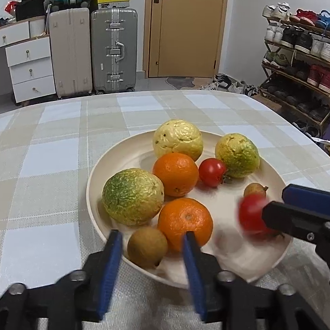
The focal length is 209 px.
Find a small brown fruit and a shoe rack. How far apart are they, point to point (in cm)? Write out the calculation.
Small brown fruit: pixel (147, 248), depth ≈ 12.6 cm
Shoe rack: pixel (303, 61), depth ≈ 103.4 cm
Difference in the image plane ≈ 145.1 cm
Depth difference = 103.4 - 12.6 = 90.8 cm
Distance = √(difference in the image plane² + depth difference²) = √(145.1² + 90.8²) = 171.2 cm
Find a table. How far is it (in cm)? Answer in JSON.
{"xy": [22, 180], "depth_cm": 21.0}
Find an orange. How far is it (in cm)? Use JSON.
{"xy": [185, 224], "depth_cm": 13.6}
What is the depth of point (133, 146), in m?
0.233
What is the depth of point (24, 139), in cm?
27.3
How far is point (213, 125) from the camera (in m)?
0.328
